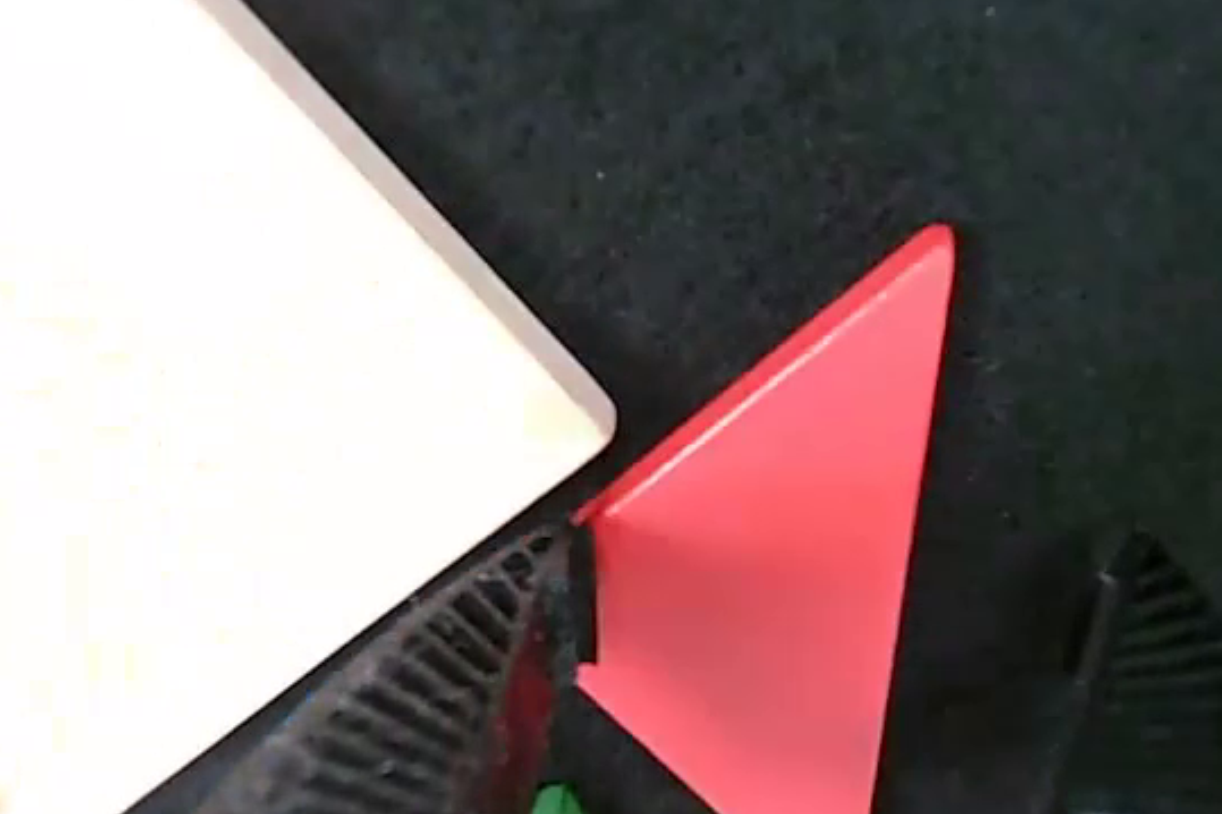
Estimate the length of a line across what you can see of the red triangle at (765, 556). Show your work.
Physical span: about 4.0 cm
Endpoints: (592, 530), (904, 577)
Span in the image = sqrt((904 - 592)^2 + (577 - 530)^2) = 316 px
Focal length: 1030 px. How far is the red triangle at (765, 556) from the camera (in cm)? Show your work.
Distance = focal length * physical span / span in the image = 1030 * 4.0 / 316 = 13.0 cm
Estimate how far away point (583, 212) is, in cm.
11.1
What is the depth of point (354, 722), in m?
0.095
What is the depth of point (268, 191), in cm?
10.9
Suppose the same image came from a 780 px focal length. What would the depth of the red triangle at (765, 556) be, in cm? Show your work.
Distance = focal length * physical span / span in the image = 780 * 4.0 / 316 = 9.9 cm
